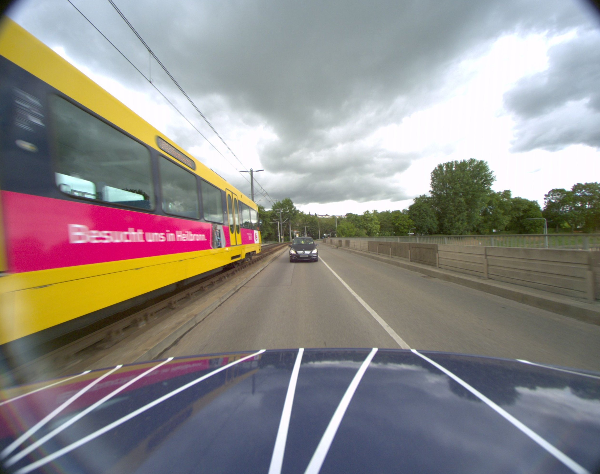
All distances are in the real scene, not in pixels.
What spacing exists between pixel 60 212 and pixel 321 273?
8982 mm

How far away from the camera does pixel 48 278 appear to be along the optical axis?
2.18m

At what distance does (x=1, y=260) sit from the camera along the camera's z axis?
6.10 feet

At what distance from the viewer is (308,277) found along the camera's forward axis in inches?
371

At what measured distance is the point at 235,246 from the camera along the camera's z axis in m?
8.19

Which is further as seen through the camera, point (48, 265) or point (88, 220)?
point (88, 220)

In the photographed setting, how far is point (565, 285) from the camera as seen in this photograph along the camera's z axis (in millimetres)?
4082

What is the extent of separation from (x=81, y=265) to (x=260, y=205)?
70901 mm

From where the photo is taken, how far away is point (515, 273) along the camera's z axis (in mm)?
5064

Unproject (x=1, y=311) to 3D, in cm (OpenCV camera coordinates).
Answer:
(-248, 62, 183)

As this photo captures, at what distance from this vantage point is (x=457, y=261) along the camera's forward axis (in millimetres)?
6968

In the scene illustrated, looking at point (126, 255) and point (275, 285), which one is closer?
point (126, 255)

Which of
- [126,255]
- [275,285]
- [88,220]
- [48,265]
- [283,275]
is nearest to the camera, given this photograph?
[48,265]

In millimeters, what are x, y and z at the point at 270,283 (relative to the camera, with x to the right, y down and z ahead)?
(-1097, 1709, 8071)

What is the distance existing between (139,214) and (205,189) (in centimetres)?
274

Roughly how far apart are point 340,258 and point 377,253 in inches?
118

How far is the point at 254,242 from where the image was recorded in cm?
1156

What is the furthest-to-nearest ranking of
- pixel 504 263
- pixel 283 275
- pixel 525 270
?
pixel 283 275, pixel 504 263, pixel 525 270

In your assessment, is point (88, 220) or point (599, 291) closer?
point (88, 220)

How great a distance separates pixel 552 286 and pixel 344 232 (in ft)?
230

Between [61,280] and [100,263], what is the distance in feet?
1.52

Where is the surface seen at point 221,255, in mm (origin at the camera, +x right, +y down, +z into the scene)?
(-2429, 573, 6734)

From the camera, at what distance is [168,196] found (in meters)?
7.95
